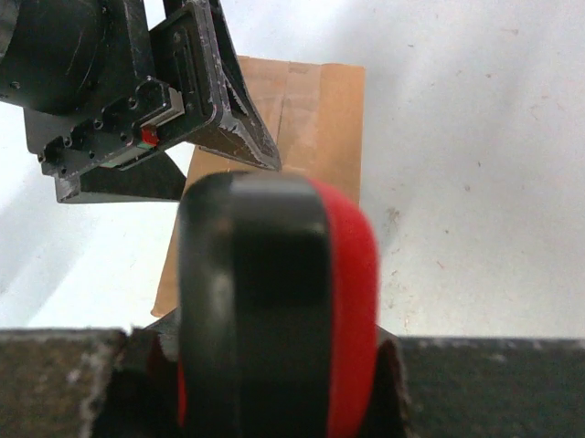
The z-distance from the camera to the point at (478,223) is 33.8 cm.
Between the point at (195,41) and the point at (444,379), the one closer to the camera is the point at (444,379).
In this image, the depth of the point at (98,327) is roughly 30.3 cm.
